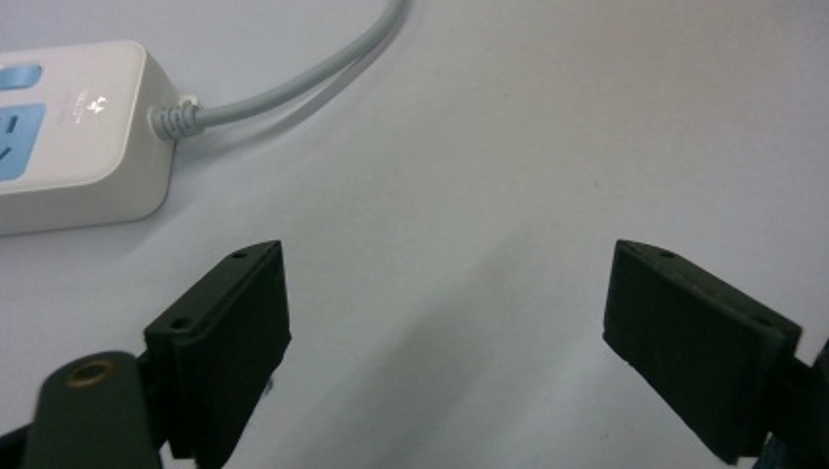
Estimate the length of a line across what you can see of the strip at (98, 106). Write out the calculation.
True size ~ 7.4 cm
Edge pixels: (98, 43), (98, 223)
Size in the image = 223 - 43 = 180 px
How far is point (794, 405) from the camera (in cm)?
6.1
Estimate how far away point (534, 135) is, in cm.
18.4
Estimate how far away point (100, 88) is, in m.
0.162
